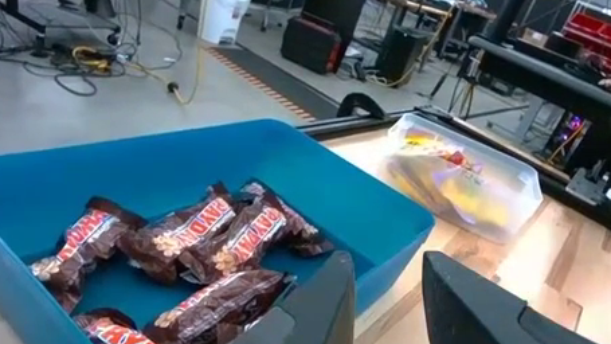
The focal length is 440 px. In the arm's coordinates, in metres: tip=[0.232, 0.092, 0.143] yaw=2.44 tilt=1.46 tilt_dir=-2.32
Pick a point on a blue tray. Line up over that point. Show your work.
Blue tray: at (19, 195)
Where the gripper would land: below the image
Error right in the image ≈ -0.174 m
Error up in the image ≈ 0.133 m
Image right, in the arm's axes = (cos(yaw), sin(yaw)) = (cos(2.44), sin(2.44)) = (-0.764, 0.645)
Image up, in the arm's axes = (-sin(yaw), cos(yaw)) = (-0.645, -0.764)
Move = error right × image right + error up × image up = -0.174 × (-0.764, 0.645) + 0.133 × (-0.645, -0.764) = (0.047, -0.214) m
Target = tip + move = (0.232, 0.092) + (0.047, -0.214) = (0.279, -0.122) m
Distance to move = √(0.047² + (-0.214)²) = 0.219 m
Lined up already (within 0.02 m)? 0.219 ≥ 0.02, so no
